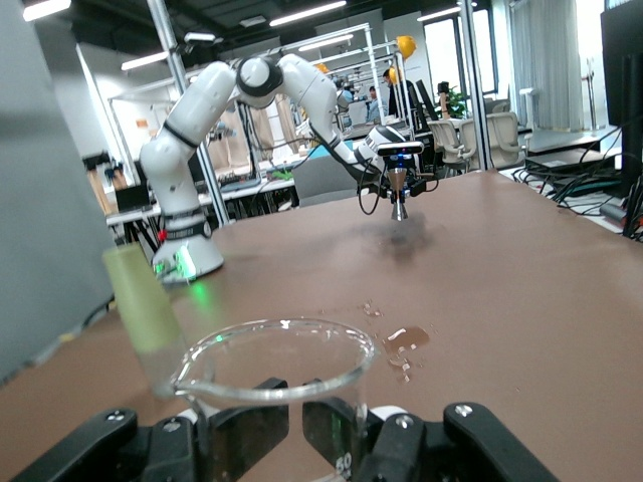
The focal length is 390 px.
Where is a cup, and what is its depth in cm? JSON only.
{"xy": [279, 417], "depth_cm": 10.2}
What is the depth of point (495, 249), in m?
0.828
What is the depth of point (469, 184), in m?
1.440
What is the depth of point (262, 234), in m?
1.425
